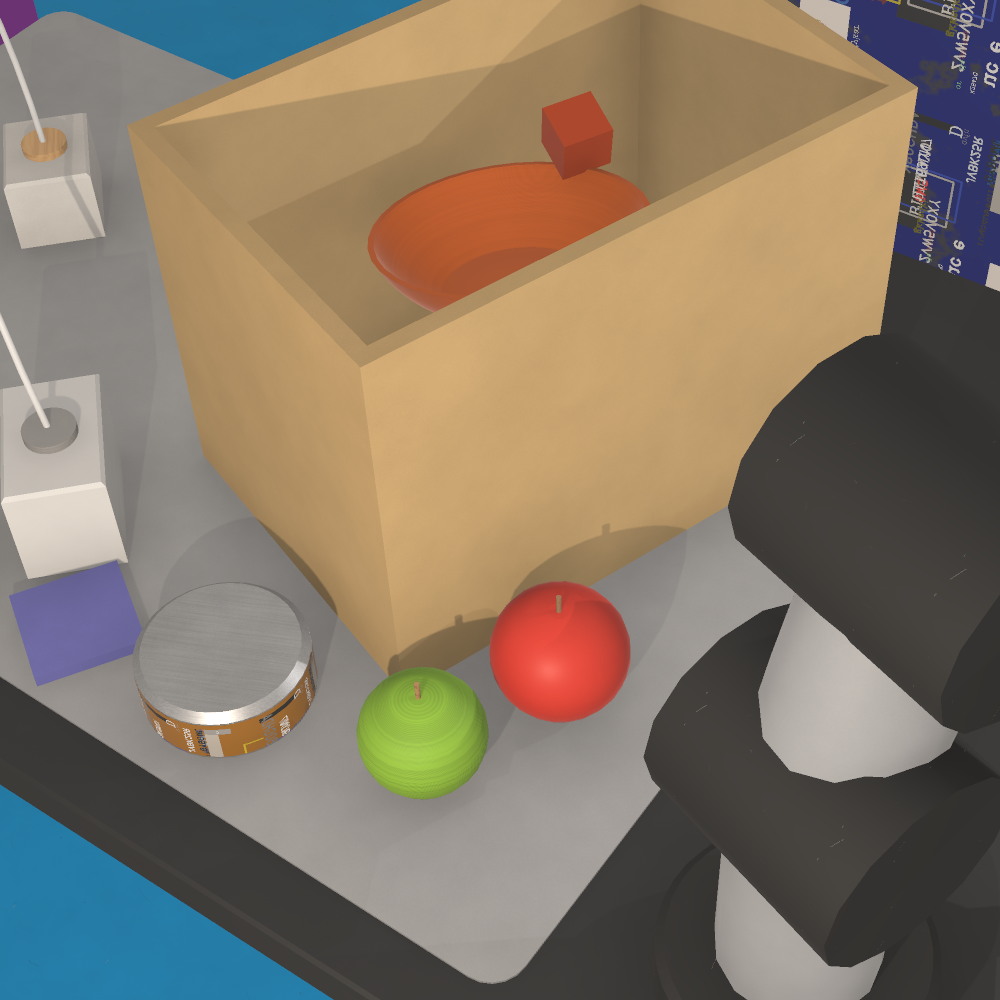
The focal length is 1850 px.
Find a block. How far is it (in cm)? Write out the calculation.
Position in the image: (576, 135)
Opposite edges: (564, 100), (589, 168)
Apparent span = √((589 - 564)² + (168 - 100)²) = 72 px
Physical span ≈ 3.6 cm
Distance from the camera = focal length × physical span / apparent span = 1850 × 3.6 / 72 = 92.5 cm
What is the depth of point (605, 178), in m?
0.931
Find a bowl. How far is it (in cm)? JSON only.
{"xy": [491, 226], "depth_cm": 95.2}
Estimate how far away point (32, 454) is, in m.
0.927
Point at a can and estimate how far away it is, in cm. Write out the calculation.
Position in the image: (225, 669)
Opposite edges: (138, 689), (312, 650)
Apparent span = √((312 - 138)² + (689 - 650)²) = 178 px
Physical span ≈ 8.3 cm
Distance from the camera = focal length × physical span / apparent span = 1850 × 8.3 / 178 = 86.3 cm
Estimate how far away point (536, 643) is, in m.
0.841
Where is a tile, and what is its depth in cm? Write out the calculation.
Position in the image: (76, 622)
Opposite edges: (23, 640), (132, 604)
Apparent span = √((132 - 23)² + (640 - 604)²) = 115 px
Physical span ≈ 5.6 cm
Distance from the camera = focal length × physical span / apparent span = 1850 × 5.6 / 115 = 90.1 cm
